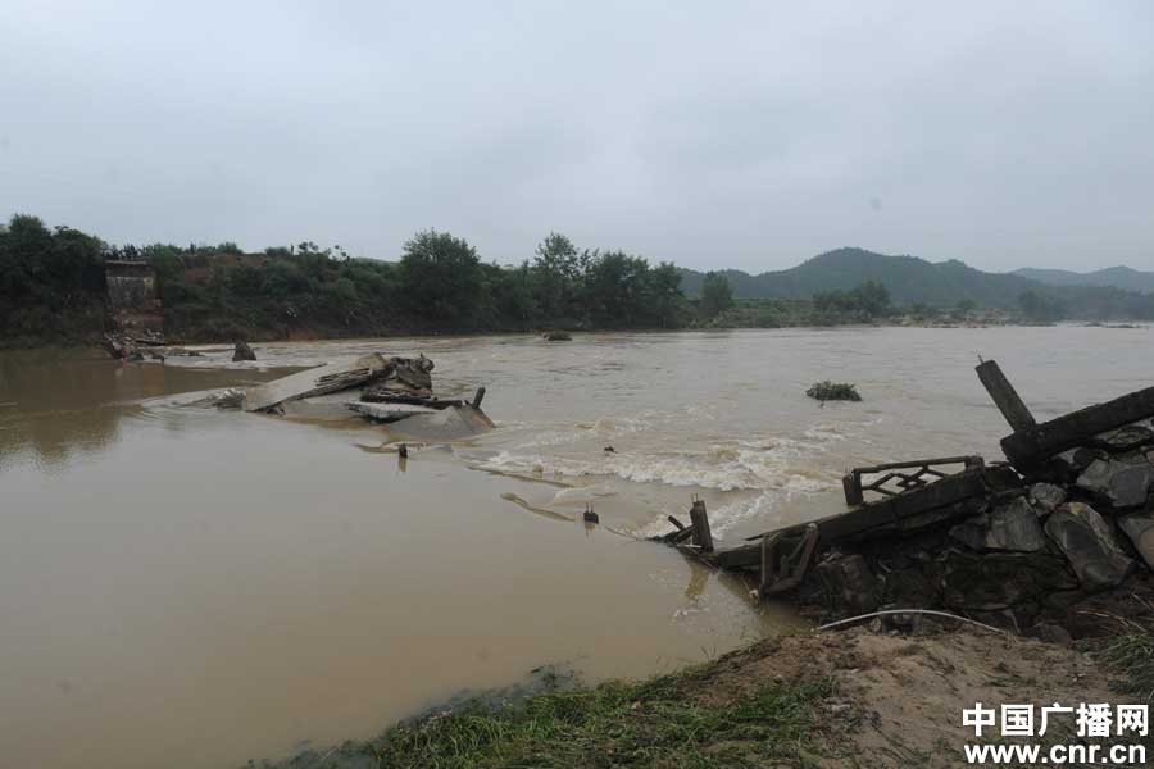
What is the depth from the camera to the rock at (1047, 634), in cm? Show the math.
Edges: (1027, 629), (1071, 637)
Actual size parallel to the image plane ≈ 29.2 cm
Size in the image = √((1071 - 1027)² + (637 - 629)²) = 45 px
Focal length ≈ 590 px
Depth = focal length · actual size / size in the image = 590 · 29.2 / 45 = 382.8 cm
